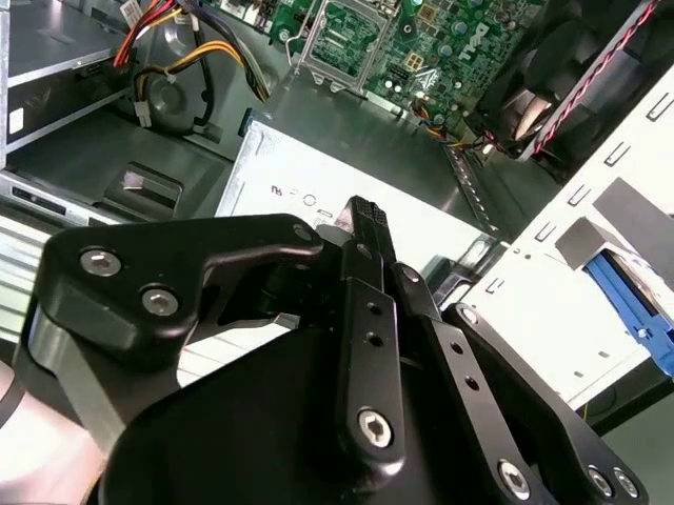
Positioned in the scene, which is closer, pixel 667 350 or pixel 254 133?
pixel 254 133

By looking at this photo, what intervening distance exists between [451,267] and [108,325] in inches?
7.39

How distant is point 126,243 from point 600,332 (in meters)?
0.520

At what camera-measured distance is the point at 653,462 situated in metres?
1.622

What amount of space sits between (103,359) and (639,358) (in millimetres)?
578

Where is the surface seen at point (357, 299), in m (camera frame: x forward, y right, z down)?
(0.094, 0.005, 0.011)

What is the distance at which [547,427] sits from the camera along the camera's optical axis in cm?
8.9

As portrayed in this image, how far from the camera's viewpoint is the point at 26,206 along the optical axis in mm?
213

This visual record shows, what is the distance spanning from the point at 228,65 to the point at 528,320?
15.52 inches

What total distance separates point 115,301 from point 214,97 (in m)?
0.303

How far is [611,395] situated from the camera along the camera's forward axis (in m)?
1.711

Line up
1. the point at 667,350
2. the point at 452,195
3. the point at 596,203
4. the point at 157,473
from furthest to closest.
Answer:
the point at 596,203
the point at 667,350
the point at 452,195
the point at 157,473

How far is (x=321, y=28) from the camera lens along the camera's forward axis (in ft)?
0.932

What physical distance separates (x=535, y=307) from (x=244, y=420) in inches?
17.68

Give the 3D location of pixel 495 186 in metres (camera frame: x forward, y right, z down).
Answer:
(0.273, 0.105, -0.042)

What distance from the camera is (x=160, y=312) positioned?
0.070 m

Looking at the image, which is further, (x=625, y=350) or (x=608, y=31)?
(x=625, y=350)

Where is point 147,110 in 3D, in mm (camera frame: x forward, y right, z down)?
(330, -150, -112)

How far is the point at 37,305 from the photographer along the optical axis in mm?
71

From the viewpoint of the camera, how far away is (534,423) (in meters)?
0.092

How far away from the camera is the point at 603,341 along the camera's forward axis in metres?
0.470

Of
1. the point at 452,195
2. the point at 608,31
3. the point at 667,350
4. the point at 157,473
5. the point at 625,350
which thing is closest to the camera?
the point at 157,473

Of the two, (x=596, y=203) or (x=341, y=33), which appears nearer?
(x=341, y=33)
